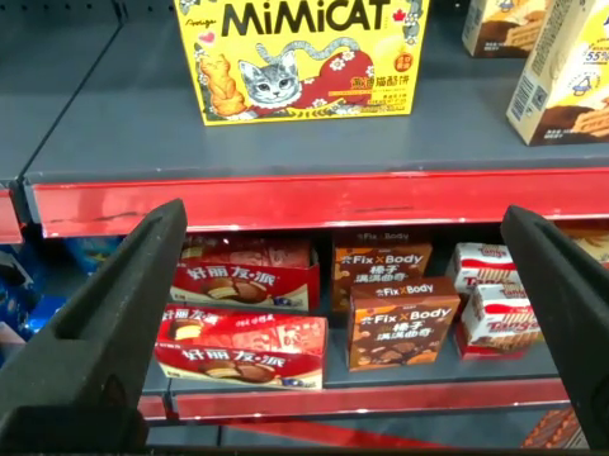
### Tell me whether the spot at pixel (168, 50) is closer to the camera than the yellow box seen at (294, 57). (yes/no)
no

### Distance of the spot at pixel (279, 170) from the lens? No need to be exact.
13 inches

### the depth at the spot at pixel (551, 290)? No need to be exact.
4 inches

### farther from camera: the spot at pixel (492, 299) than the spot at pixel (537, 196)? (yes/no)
yes

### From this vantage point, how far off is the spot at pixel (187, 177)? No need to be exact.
13 inches

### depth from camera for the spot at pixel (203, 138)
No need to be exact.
14 inches

